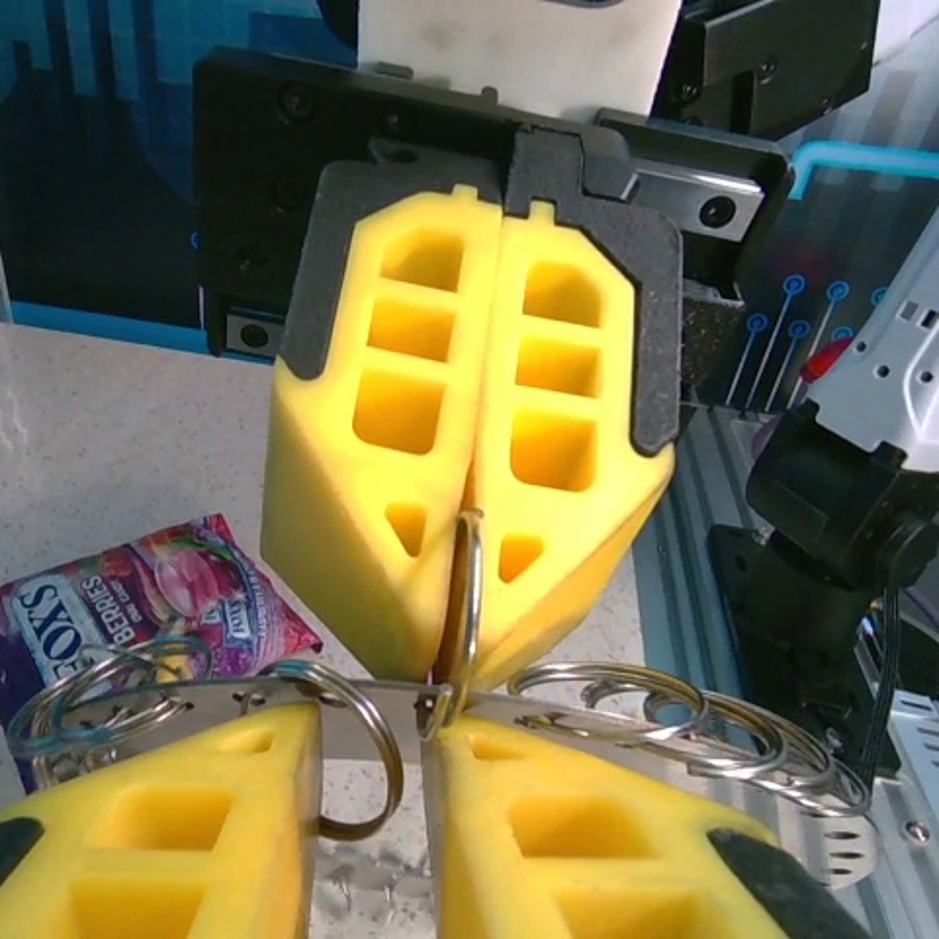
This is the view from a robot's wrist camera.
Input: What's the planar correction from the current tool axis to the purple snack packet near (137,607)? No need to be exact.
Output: left by 0.13 metres, down by 0.18 metres
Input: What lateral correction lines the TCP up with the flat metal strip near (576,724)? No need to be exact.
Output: right by 0.02 metres
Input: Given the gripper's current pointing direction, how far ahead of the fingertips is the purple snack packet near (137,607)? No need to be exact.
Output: 0.27 metres
